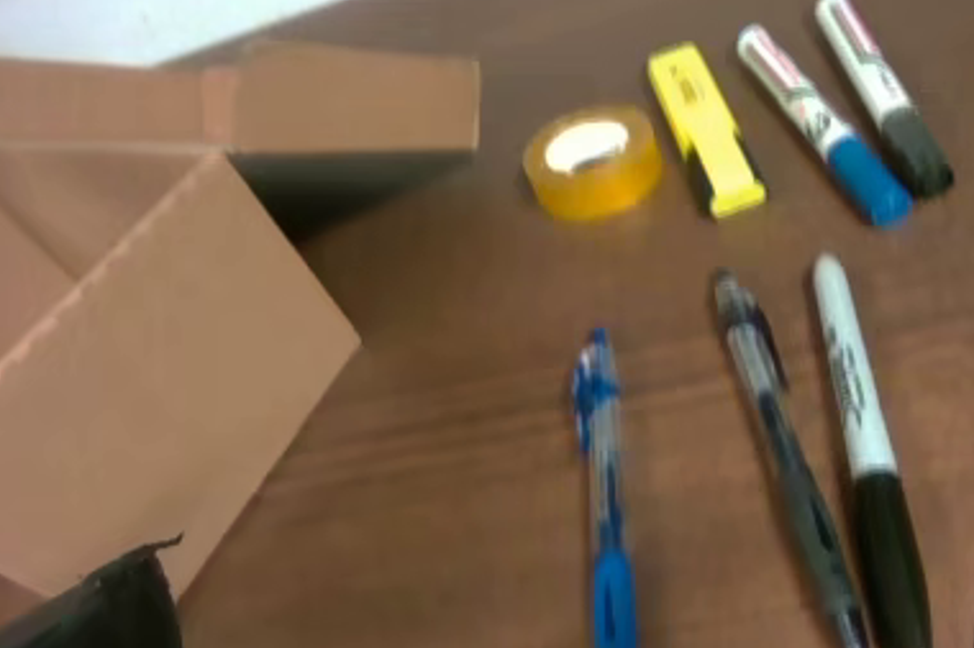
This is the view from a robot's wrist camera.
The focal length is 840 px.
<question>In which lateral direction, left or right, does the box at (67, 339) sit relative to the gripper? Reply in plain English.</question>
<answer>In the photo, the box is found to the left of the gripper.</answer>
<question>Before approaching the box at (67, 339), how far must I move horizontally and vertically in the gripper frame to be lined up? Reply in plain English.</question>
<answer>To line the gripper up with the box at (67, 339) in its own frame, it should move 0.148 m left and 0.038 m down.</answer>
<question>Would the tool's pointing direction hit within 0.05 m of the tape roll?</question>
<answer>yes</answer>
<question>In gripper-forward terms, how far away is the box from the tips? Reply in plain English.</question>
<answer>In the gripper's forward direction, the gap from the tips to the box measures 0.135 m.</answer>
